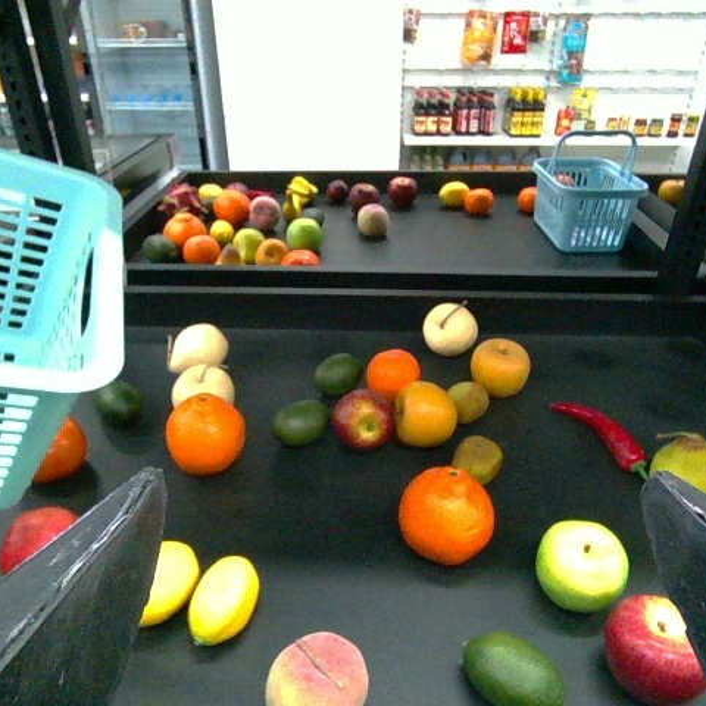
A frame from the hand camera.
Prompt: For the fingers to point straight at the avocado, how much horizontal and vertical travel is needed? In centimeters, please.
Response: right: 12.1 / down: 37.2

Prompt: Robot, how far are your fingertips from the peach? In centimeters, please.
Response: 40.6

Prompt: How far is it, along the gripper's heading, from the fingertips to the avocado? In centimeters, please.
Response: 20.0

